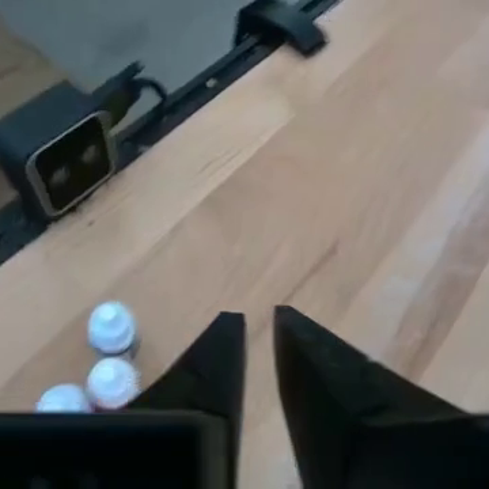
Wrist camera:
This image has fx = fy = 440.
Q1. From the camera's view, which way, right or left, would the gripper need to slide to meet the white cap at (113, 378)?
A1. left

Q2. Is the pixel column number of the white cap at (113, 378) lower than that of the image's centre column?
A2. yes

